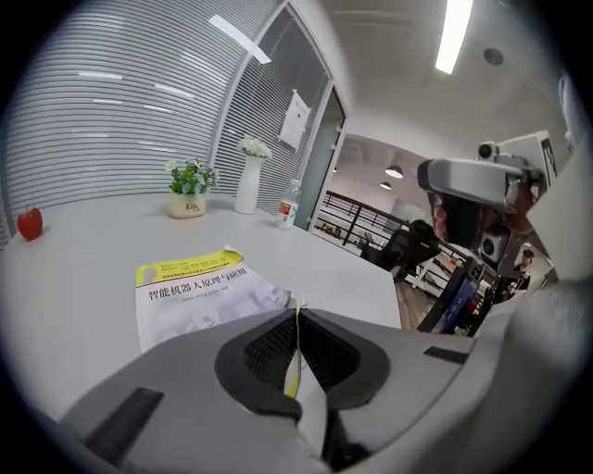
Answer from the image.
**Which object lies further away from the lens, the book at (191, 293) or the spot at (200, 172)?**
The spot at (200, 172).

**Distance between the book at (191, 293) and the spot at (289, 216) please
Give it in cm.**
About 41.7 centimetres.

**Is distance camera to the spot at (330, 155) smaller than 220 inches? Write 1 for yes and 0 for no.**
1

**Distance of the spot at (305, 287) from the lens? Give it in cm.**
About 26.8 centimetres.

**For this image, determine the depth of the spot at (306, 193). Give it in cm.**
About 245.1 centimetres.

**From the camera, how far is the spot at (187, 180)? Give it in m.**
About 0.332 metres.

